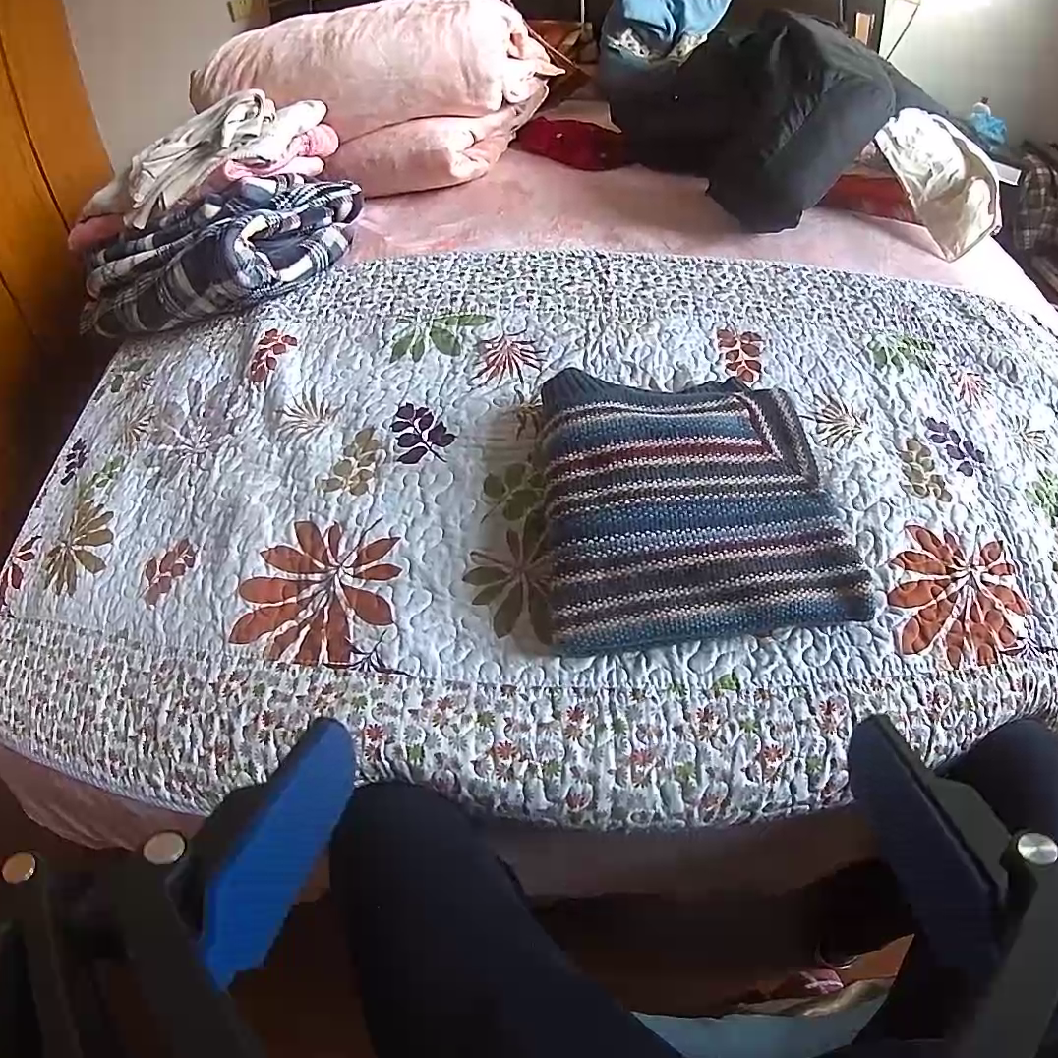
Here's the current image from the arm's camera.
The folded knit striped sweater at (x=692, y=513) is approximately 259 millimeters in width.
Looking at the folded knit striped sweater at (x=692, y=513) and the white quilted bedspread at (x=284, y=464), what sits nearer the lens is the folded knit striped sweater.
